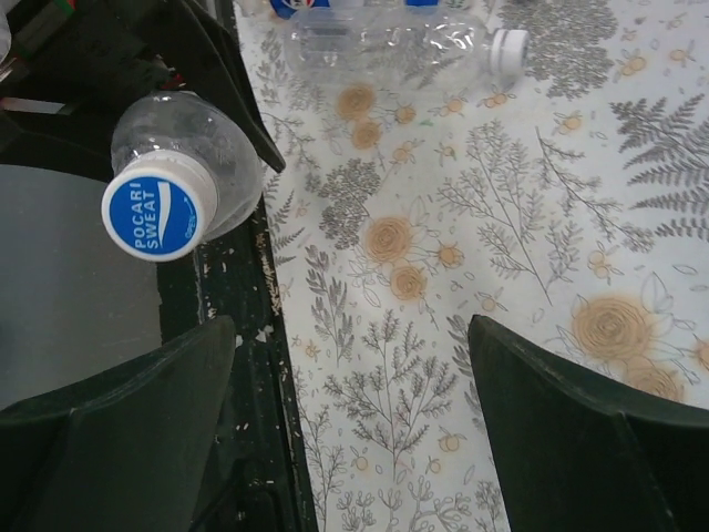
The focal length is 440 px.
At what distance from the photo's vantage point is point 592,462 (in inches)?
2.87

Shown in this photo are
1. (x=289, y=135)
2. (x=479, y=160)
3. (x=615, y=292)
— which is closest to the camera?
(x=615, y=292)

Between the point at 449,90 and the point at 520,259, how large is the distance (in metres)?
0.16

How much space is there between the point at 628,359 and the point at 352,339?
18.9 centimetres

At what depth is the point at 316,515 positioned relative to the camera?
12.75 inches

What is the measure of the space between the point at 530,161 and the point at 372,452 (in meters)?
0.25

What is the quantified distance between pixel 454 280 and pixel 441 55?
0.627 ft

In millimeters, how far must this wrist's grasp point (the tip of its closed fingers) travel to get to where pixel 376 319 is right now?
196

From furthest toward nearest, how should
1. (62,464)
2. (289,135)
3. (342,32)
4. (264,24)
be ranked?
1. (264,24)
2. (289,135)
3. (342,32)
4. (62,464)

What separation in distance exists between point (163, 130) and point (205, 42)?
52 mm

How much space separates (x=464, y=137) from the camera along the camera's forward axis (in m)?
0.35

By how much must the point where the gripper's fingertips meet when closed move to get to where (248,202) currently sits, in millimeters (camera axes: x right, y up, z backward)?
(-43, 48, -33)

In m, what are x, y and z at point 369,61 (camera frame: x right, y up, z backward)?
(0.014, 0.201, -0.417)

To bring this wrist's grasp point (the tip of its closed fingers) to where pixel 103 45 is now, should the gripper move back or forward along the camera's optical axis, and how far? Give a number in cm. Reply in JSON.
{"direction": "forward", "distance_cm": 2.5}

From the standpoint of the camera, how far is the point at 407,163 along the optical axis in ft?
1.21

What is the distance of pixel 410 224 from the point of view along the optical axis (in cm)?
35.3

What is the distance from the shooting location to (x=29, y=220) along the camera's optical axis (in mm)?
600

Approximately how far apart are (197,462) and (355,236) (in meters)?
0.27

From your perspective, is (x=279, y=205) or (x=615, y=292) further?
(x=279, y=205)

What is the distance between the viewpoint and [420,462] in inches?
11.87

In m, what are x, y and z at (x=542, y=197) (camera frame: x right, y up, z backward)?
(0.136, 0.053, -0.316)

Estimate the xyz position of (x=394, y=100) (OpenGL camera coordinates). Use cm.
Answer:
(3.6, 15.4, -39.3)

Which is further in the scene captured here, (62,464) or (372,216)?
(372,216)

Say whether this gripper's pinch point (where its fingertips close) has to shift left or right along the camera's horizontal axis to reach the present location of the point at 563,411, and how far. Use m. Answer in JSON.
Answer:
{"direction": "right", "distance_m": 0.042}

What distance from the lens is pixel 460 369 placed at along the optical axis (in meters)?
0.31

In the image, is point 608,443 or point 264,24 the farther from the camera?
point 264,24

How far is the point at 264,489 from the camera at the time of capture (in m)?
0.35
